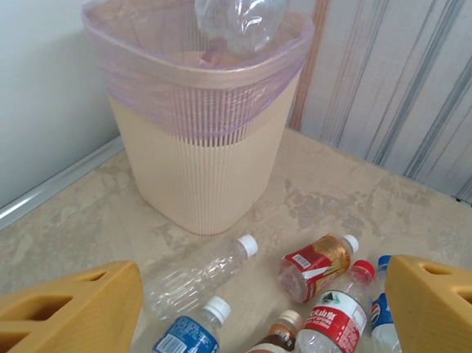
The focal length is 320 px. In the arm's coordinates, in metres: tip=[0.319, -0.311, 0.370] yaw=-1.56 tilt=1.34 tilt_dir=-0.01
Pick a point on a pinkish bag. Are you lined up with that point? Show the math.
Pinkish bag: at (200, 84)
Where the gripper would land, going straight down: below the image
Offset right in the image ≈ -0.052 m
Offset up in the image ≈ 0.224 m
Image right, in the arm's axes = (cos(yaw), sin(yaw)) = (cos(-1.56), sin(-1.56)) = (0.011, -1.000)
Image up, in the arm's axes = (-sin(yaw), cos(yaw)) = (1.000, 0.011)
Move = offset right × image right + offset up × image up = -0.052 × (0.011, -1.000) + 0.224 × (1.000, 0.011) = (0.223, 0.054) m
Target = tip + move = (0.319, -0.311) + (0.223, 0.054) = (0.542, -0.257) m
Length of the move = √(0.223² + 0.054²) = 0.229 m
Lined up (within 0.02 m)? 0.229 ≥ 0.02, so no
